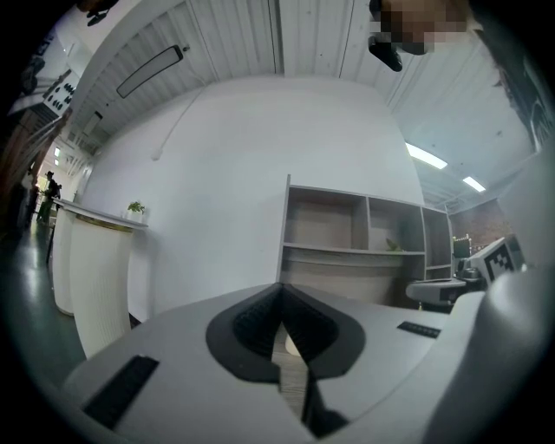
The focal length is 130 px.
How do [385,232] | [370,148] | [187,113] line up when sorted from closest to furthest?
[385,232], [370,148], [187,113]

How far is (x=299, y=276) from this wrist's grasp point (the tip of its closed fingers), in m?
0.451

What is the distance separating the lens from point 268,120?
76.7 cm

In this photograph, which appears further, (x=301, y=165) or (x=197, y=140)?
(x=197, y=140)

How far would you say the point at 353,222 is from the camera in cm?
54.5

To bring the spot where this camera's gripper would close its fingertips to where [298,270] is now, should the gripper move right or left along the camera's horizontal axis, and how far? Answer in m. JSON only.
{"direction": "right", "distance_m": 0.072}

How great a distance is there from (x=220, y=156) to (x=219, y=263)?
614mm

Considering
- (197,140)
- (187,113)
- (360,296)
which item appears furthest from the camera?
(187,113)

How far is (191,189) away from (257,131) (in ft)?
1.797

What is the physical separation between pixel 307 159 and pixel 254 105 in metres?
0.706

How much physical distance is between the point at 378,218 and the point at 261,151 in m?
0.728

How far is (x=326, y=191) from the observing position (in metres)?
0.461

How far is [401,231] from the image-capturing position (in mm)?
539

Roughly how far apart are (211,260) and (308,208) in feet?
1.693

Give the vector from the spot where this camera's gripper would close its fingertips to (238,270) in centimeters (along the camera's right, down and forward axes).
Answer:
(-18.8, 16.5, 43.8)

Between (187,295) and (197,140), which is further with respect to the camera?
(197,140)

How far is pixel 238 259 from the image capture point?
560 mm

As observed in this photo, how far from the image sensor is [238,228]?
1.951 feet

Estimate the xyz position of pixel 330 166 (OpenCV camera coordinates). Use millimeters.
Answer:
(277, -298, 650)

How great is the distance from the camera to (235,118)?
79.8cm

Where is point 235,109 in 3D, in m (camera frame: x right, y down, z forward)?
(-0.353, -0.903, 0.831)

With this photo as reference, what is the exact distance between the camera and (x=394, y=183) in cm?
61.3

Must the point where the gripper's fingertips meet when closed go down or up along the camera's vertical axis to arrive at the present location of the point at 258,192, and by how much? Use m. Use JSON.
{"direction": "up", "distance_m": 0.202}

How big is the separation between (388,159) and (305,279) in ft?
2.924

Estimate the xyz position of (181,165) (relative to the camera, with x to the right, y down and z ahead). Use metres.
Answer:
(-0.658, -0.383, 0.721)

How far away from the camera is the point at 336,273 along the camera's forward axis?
1.683 ft
